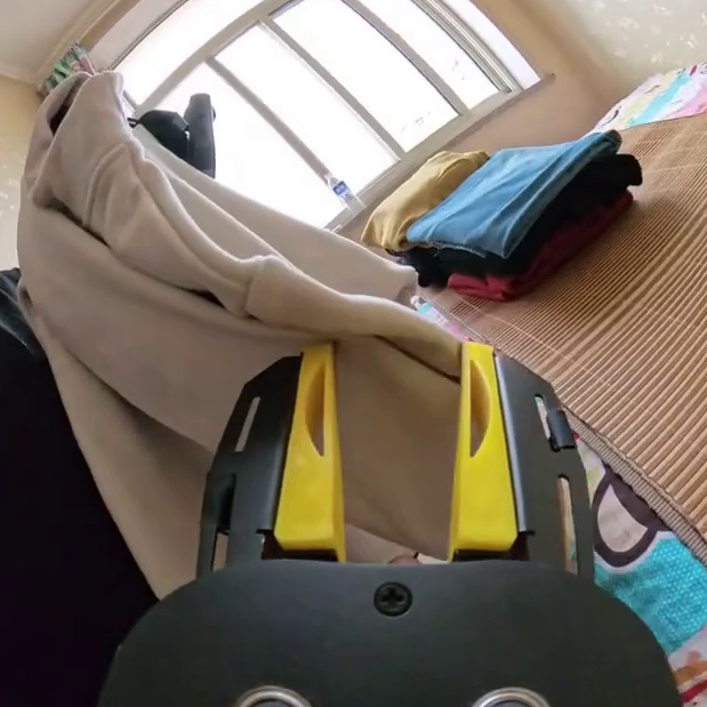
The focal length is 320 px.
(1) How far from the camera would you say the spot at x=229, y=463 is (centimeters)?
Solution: 7.8 centimeters.
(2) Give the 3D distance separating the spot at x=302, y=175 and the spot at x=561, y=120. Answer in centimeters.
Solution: 154.6 centimeters.
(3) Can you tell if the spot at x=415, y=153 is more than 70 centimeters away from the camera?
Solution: Yes.
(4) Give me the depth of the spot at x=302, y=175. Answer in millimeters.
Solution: 1689 millimeters.
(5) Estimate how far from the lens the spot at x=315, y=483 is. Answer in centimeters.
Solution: 7.1 centimeters.
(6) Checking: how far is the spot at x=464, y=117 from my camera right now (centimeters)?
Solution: 147.9 centimeters.
